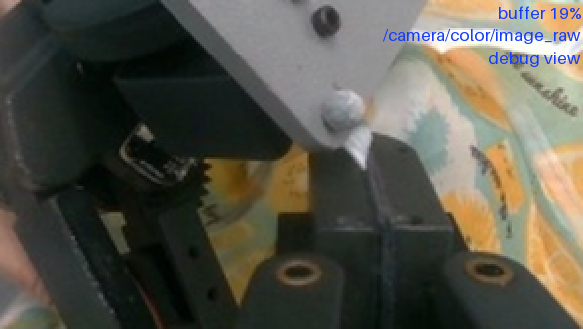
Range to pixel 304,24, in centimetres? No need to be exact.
Approximately 9 cm.
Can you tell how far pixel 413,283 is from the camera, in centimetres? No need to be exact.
That's 8 cm.
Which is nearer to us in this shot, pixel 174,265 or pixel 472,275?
Pretty sure it's pixel 472,275.
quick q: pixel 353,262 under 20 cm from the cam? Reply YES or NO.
YES
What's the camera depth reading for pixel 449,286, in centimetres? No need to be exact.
Maybe 7 cm.
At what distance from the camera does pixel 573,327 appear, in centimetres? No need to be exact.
I'd say 6 cm.
